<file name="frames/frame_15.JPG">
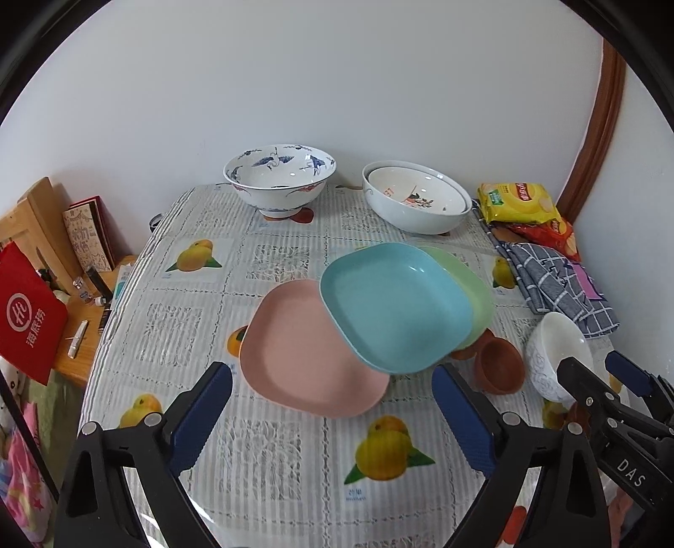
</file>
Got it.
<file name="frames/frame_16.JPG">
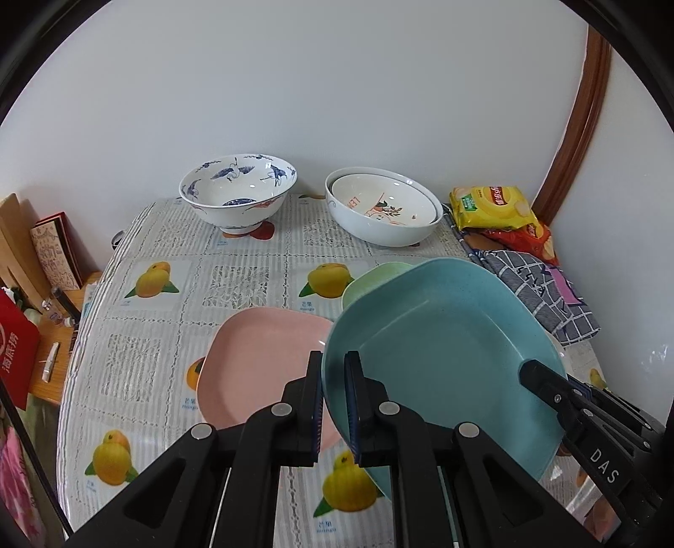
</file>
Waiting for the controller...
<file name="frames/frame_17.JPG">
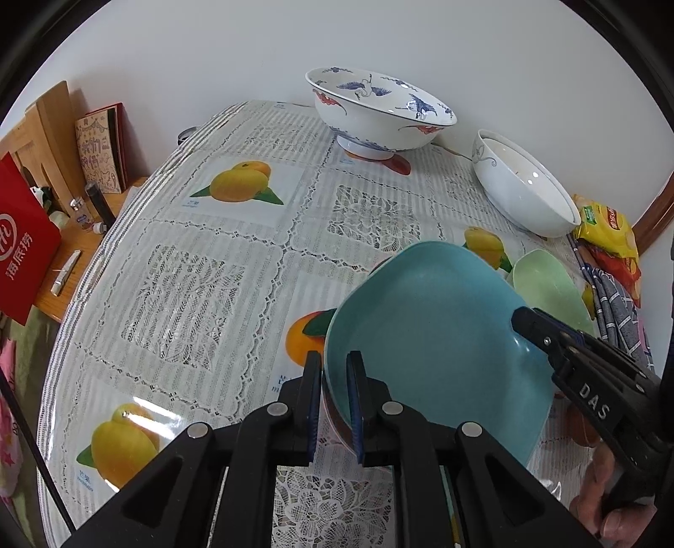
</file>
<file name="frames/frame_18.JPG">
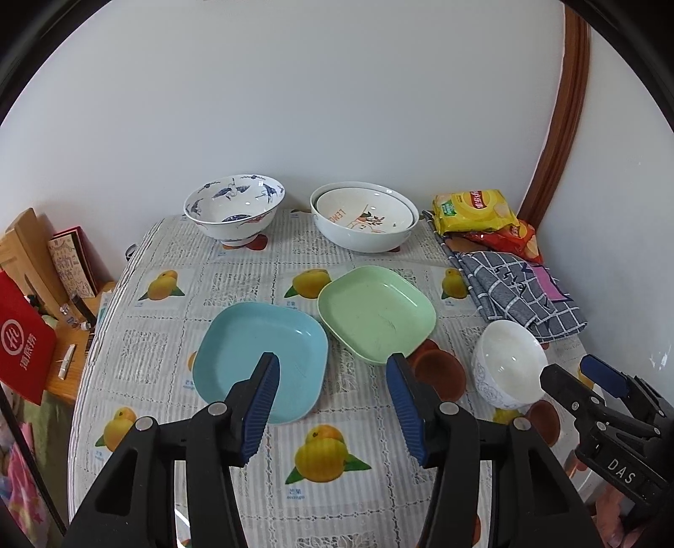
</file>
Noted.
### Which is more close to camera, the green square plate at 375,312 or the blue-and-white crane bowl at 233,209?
The green square plate.

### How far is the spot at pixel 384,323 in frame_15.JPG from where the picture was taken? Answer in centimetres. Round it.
25 cm.

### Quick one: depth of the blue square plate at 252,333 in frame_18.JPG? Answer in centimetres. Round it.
31 cm.

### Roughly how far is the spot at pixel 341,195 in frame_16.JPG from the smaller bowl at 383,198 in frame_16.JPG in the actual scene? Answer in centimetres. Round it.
9 cm.

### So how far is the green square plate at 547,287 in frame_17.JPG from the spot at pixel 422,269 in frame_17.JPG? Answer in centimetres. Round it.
22 cm.

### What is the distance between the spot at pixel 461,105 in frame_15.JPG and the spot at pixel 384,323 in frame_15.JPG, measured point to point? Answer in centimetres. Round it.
47 cm.

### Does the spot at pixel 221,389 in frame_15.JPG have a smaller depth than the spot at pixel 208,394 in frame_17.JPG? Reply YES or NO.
YES.

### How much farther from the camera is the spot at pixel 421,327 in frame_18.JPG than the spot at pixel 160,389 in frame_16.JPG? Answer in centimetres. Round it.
14 cm.

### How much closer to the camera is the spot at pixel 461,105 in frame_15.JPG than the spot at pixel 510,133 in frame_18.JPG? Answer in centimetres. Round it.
7 cm.

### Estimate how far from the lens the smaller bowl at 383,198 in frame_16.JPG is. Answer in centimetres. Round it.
46 cm.

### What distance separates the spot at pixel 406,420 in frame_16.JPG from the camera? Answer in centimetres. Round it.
7 cm.

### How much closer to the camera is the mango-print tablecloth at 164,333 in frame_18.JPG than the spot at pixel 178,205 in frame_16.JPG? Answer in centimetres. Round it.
11 cm.

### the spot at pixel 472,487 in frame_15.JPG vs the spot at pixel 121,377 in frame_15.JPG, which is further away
The spot at pixel 121,377 in frame_15.JPG.

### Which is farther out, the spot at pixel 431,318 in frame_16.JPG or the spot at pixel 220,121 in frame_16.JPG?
The spot at pixel 220,121 in frame_16.JPG.

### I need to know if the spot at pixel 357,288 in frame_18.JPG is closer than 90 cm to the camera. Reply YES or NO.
YES.

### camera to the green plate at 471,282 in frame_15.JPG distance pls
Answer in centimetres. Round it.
32 cm.

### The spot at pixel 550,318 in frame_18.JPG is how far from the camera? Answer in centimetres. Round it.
35 cm.

